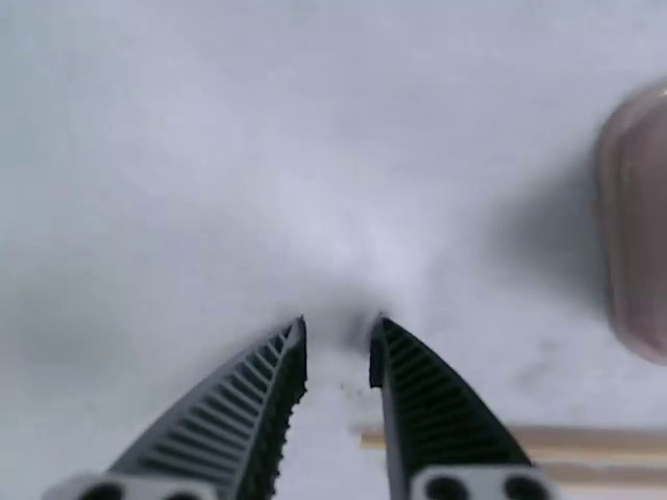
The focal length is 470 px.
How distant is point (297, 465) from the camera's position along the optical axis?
0.124 metres

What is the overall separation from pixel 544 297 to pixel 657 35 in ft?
0.198

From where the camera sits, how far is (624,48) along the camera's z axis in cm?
9.8

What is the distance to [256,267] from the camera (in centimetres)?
11.2

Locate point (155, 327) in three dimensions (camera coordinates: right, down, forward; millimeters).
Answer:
(-44, 19, 117)

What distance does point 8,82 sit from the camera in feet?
0.335

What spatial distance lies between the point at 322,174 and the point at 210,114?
1.10 inches

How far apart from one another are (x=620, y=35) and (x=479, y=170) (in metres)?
0.039

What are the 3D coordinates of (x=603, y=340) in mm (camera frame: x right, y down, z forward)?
(66, 22, 115)

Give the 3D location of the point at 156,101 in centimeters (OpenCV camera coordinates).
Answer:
(-3.8, -3.3, 10.3)

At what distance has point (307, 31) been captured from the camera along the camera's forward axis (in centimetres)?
9.9

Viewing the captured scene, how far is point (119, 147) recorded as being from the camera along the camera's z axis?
4.16 inches

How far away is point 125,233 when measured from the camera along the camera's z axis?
0.363 feet

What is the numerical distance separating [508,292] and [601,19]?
61 millimetres

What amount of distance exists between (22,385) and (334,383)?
0.079 metres

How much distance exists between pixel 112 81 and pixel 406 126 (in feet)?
0.212

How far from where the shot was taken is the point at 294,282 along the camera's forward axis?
0.113 m

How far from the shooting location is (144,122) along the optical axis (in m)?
0.104
